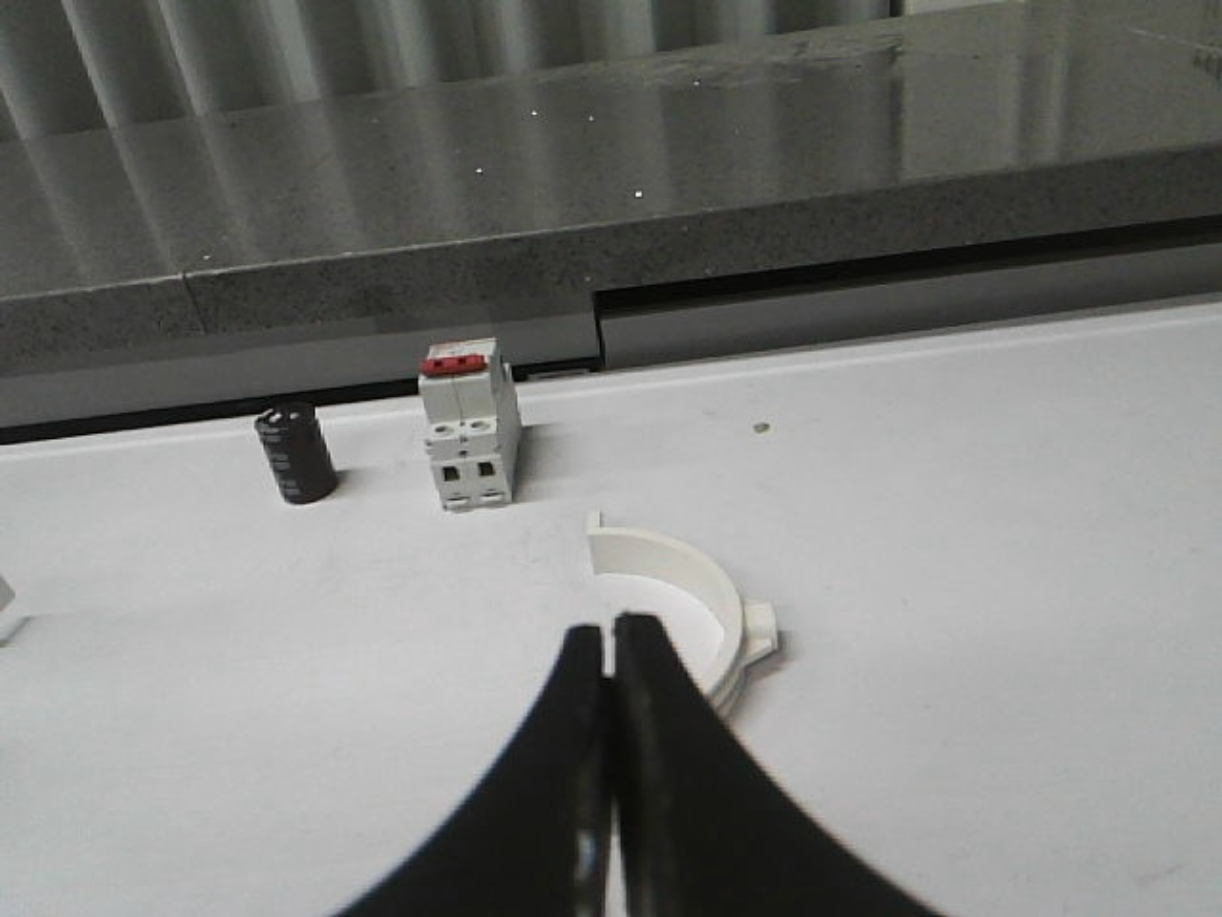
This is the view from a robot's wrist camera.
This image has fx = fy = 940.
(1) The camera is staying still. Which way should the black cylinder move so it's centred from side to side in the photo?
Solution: Right.
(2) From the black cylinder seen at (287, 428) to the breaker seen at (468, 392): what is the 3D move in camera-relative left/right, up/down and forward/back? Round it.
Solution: Right: 4 inches, up: 1 inch, back: 1 inch.
